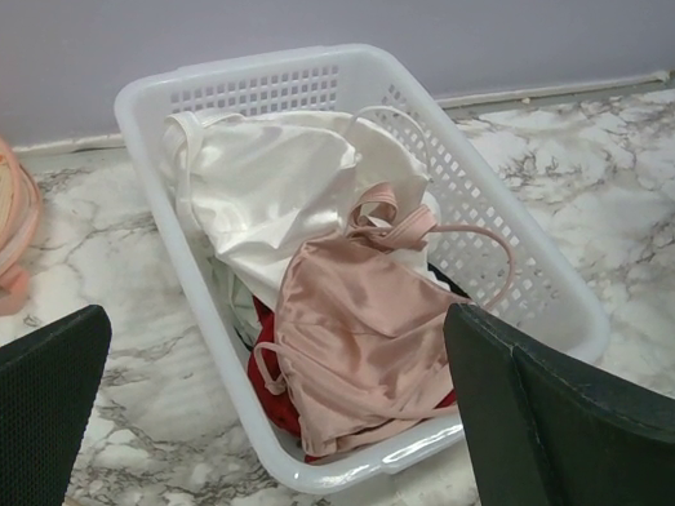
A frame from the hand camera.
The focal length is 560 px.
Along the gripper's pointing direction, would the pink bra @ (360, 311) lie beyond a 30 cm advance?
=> No.
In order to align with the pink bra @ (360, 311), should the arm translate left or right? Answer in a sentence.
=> Compared with the jaws, the pink bra @ (360, 311) is off to the right.
